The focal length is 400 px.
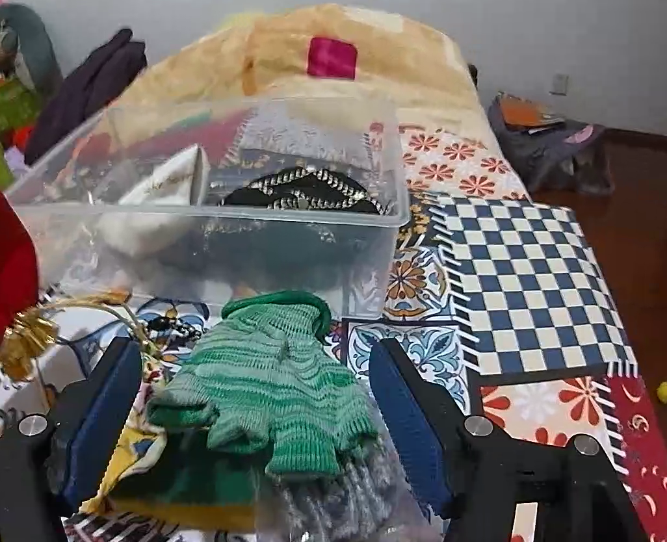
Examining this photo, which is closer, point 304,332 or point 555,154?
point 304,332

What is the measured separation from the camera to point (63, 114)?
696 millimetres

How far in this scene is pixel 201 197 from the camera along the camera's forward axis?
0.276 meters

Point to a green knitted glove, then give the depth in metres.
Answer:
(271, 394), 0.136 metres

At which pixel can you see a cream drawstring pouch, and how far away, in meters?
(160,193), 0.248 meters

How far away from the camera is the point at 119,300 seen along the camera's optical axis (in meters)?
0.239

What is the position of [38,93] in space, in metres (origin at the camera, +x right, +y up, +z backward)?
(-1.265, 0.784, -1.286)

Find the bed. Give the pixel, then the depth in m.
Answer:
(524, 271), 0.260 m

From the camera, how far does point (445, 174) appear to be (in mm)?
450

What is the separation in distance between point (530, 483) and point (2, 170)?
4.145 feet

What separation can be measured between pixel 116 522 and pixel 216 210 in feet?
0.519

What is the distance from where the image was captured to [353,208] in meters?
0.263

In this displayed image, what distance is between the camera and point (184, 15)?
4.146 feet

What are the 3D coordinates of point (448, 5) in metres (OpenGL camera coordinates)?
(0.478, 0.954, -1.216)

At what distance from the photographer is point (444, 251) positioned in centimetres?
27.4

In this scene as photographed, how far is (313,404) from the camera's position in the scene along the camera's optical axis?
0.136 m

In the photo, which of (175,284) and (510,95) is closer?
(175,284)

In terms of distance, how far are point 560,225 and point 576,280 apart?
0.062 m

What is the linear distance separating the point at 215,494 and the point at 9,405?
15.5 cm

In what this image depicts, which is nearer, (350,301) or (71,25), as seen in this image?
(350,301)
